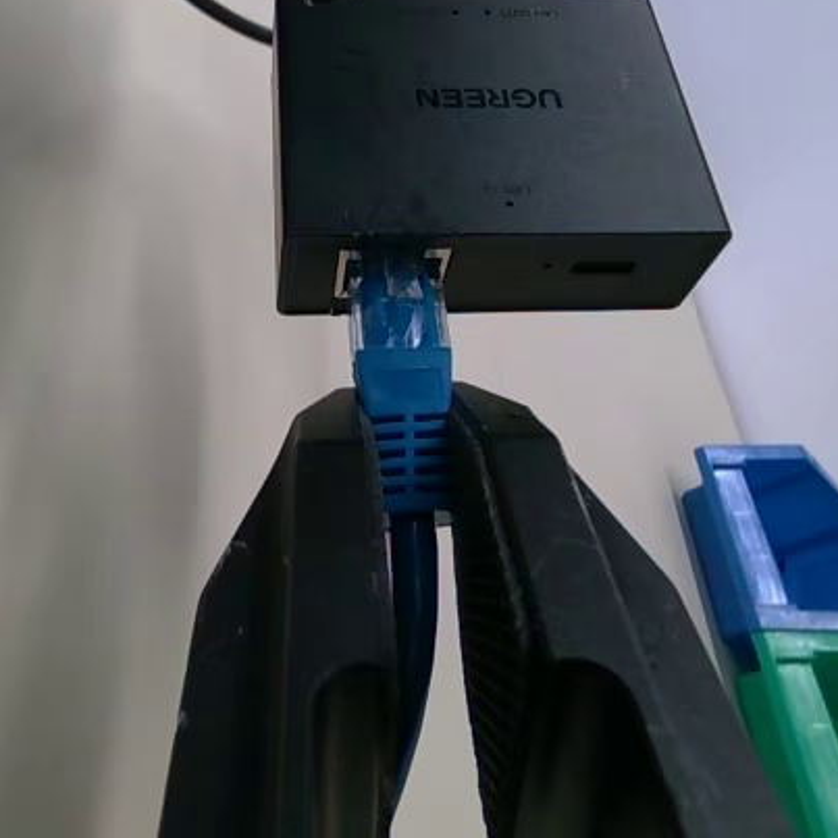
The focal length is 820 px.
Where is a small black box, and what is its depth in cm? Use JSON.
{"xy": [508, 132], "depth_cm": 11.4}
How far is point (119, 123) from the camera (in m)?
0.283
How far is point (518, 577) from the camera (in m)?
0.066
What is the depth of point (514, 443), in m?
0.081
